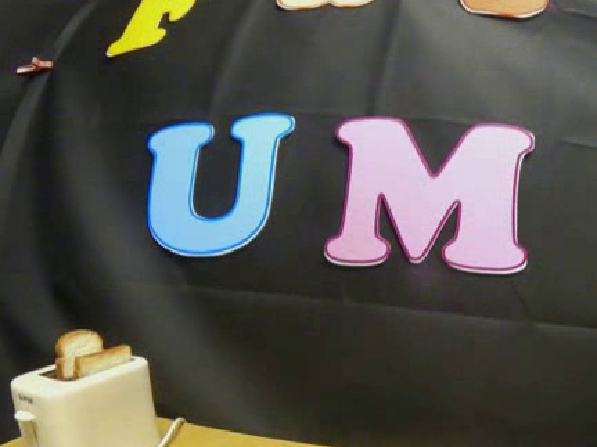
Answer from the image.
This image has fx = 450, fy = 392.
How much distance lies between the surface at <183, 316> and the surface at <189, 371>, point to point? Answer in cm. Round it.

12

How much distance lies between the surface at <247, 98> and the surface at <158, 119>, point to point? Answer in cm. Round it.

21

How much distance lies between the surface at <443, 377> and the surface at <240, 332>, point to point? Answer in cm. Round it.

37

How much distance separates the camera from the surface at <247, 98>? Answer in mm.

891

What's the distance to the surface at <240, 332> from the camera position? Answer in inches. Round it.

32

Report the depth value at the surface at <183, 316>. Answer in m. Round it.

0.85

